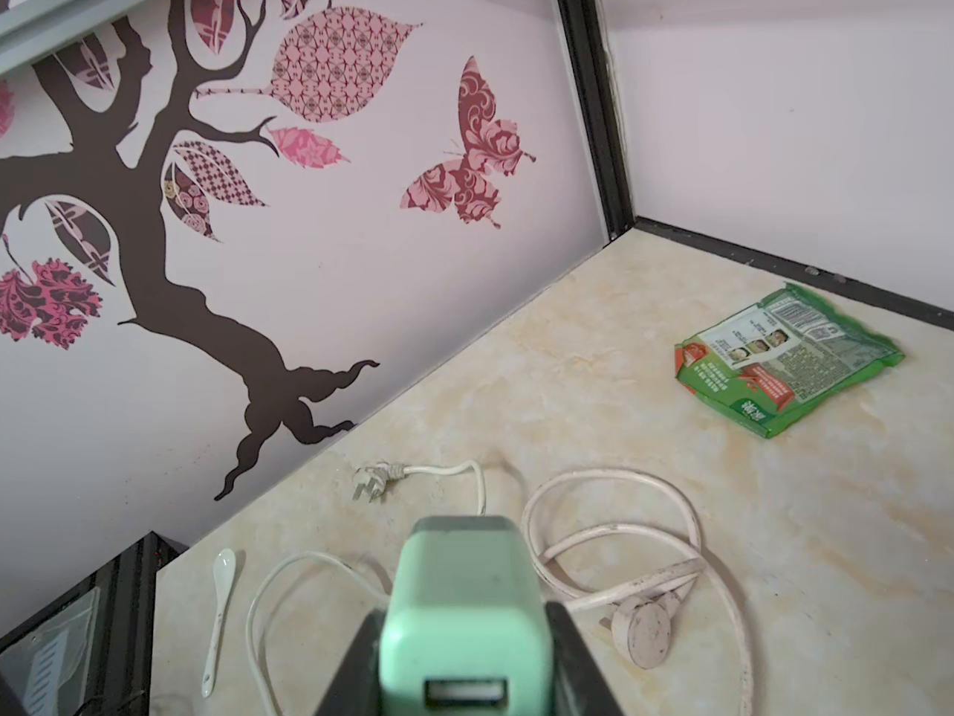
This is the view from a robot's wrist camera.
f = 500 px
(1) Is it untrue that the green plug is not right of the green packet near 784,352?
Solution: no
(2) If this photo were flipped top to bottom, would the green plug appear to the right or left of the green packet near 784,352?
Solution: left
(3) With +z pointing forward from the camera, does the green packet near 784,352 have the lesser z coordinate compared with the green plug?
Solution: no
